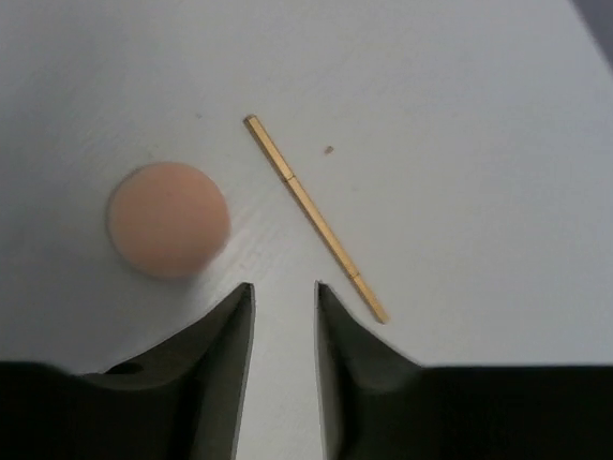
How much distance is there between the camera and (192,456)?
0.066 meters

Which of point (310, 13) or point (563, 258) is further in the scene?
point (563, 258)

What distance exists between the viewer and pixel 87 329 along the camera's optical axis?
0.204 meters

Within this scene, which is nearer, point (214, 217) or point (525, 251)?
point (214, 217)

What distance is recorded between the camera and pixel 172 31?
0.220 meters

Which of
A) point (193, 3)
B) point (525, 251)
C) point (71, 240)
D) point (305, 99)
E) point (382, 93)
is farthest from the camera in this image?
point (525, 251)

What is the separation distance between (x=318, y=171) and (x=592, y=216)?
273mm

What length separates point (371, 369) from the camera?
0.076m

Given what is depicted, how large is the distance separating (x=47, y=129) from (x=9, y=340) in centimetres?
10.1

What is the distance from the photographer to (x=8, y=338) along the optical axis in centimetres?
19.0

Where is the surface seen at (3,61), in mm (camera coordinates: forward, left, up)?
(189, 137, 76)

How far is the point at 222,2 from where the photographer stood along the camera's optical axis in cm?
23.1

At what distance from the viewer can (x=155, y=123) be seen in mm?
217

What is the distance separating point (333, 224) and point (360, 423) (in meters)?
0.214

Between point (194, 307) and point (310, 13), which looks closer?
point (194, 307)

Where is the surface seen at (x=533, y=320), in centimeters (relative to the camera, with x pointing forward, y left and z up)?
(34.2, -18.6, -7.4)

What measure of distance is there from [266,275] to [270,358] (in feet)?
0.164

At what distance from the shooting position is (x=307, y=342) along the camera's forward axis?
0.255 metres

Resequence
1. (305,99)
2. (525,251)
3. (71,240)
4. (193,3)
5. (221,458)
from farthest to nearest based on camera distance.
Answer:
(525,251) → (305,99) → (193,3) → (71,240) → (221,458)

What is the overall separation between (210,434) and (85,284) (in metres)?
0.155

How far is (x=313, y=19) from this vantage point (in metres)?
0.254

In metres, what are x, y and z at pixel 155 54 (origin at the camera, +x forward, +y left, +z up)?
(0.217, 0.077, 0.090)

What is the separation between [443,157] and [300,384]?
0.597ft
